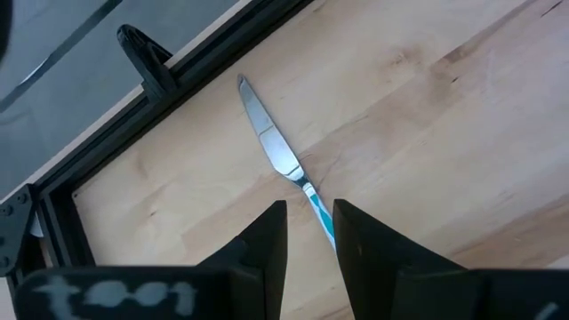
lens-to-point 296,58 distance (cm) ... 22
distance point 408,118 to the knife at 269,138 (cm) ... 10
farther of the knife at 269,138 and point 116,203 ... point 116,203
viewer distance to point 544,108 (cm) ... 17
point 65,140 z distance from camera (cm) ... 155
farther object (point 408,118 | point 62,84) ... point 62,84
